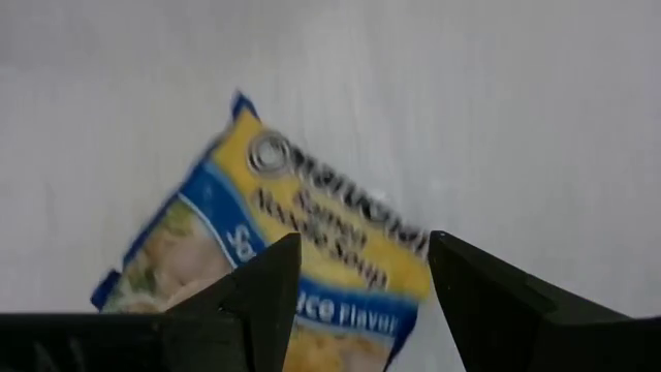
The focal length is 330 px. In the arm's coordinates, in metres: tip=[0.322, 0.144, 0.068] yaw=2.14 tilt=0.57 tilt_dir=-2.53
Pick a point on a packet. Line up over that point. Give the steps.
Packet: at (258, 192)
Spot straight below the gripper: (359, 248)
Offset right in the picture ≈ -0.044 m
Offset up in the picture ≈ 0.024 m
Picture right, in the arm's axes = (cos(yaw), sin(yaw)) = (cos(2.14), sin(2.14)) = (-0.539, 0.842)
Picture up, in the arm's axes = (-sin(yaw), cos(yaw)) = (-0.842, -0.539)
Move = offset right × picture right + offset up × picture up = -0.044 × (-0.539, 0.842) + 0.024 × (-0.842, -0.539) = (0.004, -0.050) m
New position = tip + move = (0.322, 0.144) + (0.004, -0.050) = (0.326, 0.094) m
Distance to move = √(0.004² + (-0.050)²) = 0.050 m
Lined up to begin with (within 0.02 m)? 0.050 ≥ 0.02, so no
